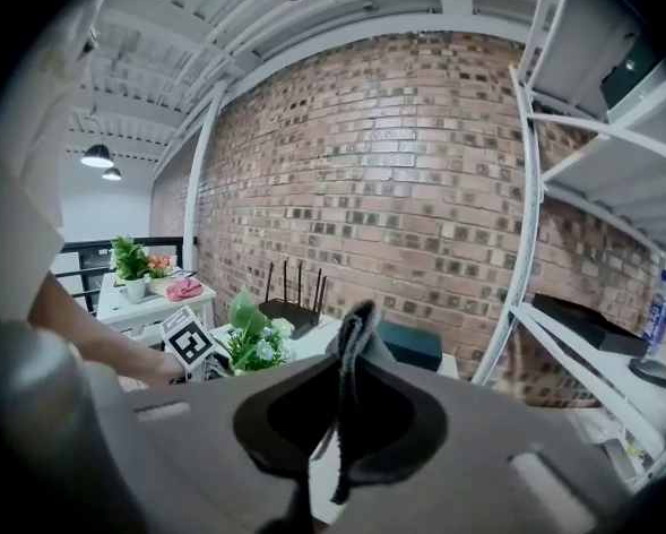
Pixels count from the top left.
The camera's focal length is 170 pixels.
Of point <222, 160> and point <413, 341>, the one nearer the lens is point <413, 341>.
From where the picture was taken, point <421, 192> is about 539 mm away.
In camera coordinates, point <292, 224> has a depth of 838 mm.
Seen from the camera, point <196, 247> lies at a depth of 1523 mm.
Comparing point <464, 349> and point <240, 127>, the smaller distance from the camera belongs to point <464, 349>.
